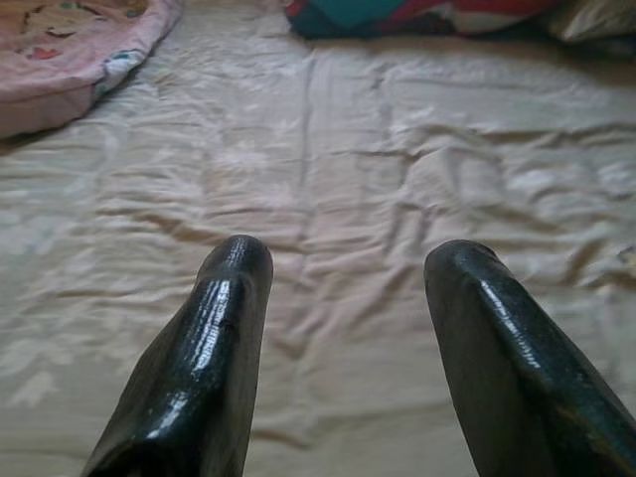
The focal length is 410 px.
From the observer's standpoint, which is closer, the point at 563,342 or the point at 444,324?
the point at 563,342

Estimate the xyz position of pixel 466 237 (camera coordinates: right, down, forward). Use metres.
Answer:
(0.177, -0.002, 0.473)

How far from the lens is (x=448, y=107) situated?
0.723m

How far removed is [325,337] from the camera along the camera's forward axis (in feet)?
1.215

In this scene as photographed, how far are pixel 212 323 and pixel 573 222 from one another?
0.554 m

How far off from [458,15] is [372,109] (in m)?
0.442

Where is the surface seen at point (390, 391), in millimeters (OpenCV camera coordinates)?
(61, 128, 333)

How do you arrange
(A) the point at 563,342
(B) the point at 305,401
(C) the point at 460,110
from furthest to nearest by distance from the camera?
(C) the point at 460,110 > (B) the point at 305,401 > (A) the point at 563,342

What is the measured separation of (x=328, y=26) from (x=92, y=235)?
75.7 cm

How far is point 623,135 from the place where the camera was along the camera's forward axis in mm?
657

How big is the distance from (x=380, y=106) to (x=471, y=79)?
0.239 m

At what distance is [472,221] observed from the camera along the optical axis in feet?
1.622

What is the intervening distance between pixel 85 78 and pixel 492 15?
2.825 feet

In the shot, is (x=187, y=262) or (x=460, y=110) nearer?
(x=187, y=262)

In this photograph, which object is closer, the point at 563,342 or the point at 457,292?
the point at 563,342

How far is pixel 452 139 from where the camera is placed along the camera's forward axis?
0.640 meters

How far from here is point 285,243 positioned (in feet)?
1.511

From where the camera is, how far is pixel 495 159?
1.990 ft

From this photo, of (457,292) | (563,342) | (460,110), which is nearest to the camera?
(563,342)

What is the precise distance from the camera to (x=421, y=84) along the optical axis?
0.788 metres

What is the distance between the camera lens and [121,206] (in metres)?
0.501

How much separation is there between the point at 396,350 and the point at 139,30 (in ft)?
2.874

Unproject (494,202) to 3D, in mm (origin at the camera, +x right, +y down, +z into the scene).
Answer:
(234, -48, 524)
